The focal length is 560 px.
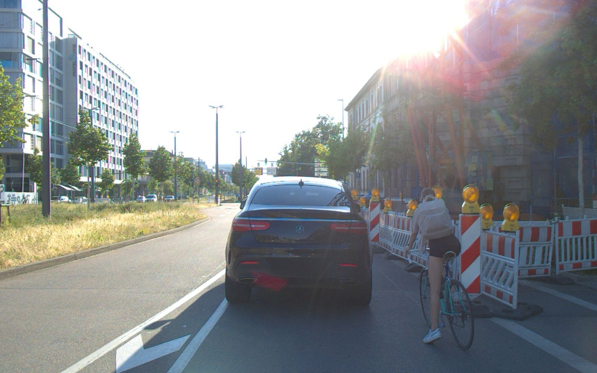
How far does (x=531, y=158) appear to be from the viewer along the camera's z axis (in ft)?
53.0

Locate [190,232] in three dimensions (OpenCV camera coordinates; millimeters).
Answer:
(-4055, 1641, 21370)

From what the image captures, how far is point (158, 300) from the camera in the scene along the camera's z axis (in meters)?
8.01

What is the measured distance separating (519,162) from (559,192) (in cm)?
400

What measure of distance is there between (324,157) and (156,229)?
139ft

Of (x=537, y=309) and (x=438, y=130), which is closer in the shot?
(x=537, y=309)

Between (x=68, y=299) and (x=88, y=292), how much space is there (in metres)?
0.55

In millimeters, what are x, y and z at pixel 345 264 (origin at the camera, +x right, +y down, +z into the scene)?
(583, 926, 7009)

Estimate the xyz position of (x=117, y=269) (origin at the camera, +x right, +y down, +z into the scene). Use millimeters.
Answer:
(-3480, 1531, 10977)

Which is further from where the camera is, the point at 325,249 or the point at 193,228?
the point at 193,228

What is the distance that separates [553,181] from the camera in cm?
1730

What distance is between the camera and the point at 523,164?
16012 millimetres

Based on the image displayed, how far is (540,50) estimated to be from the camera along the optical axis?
1169cm

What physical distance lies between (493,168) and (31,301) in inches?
467

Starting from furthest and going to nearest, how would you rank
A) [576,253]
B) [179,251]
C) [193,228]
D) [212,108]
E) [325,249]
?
[212,108], [193,228], [179,251], [576,253], [325,249]

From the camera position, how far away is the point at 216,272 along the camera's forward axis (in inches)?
422

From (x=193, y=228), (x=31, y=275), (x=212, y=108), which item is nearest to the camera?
(x=31, y=275)

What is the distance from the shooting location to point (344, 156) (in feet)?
143

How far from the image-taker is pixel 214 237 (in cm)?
1926

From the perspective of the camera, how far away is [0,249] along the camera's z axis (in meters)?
11.9

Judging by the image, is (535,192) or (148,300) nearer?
(148,300)

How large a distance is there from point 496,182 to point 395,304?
8.97 meters

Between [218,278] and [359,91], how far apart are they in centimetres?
5292
